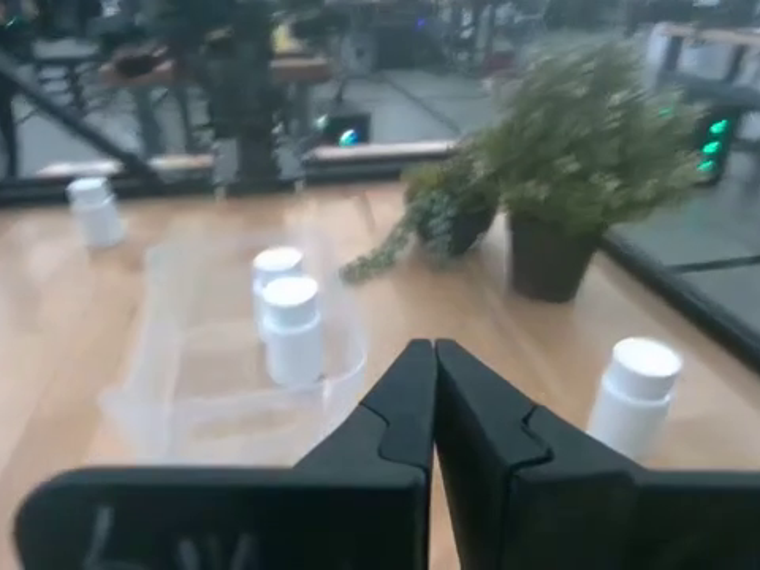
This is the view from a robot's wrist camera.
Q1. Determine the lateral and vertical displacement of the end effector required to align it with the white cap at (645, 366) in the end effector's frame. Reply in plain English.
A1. Go 139 millimetres to the right and 87 millimetres down.

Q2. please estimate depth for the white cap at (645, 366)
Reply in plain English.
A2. About 283 millimetres.

